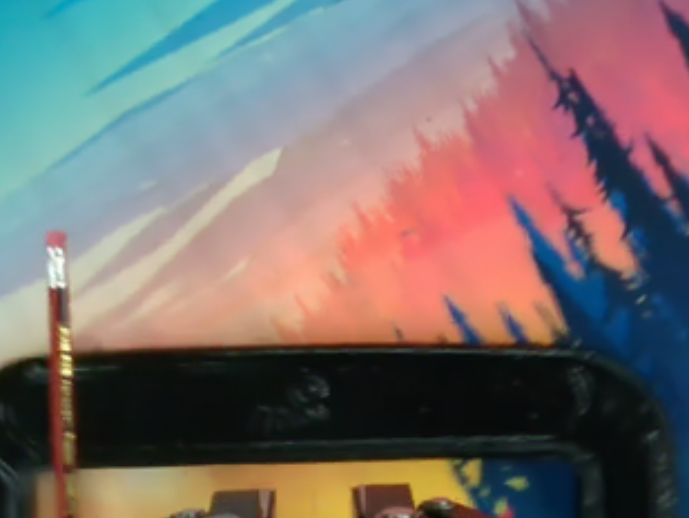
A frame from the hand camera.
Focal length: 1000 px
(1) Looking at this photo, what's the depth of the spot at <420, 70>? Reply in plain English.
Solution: I'd estimate 16.0 inches.
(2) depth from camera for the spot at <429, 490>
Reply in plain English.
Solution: Close to 16.5 inches.
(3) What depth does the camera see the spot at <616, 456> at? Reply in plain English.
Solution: Around 16.1 inches.
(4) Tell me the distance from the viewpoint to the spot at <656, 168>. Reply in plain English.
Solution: It's 16.2 inches away.
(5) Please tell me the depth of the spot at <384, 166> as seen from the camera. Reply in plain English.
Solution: Looks like 16.1 inches.
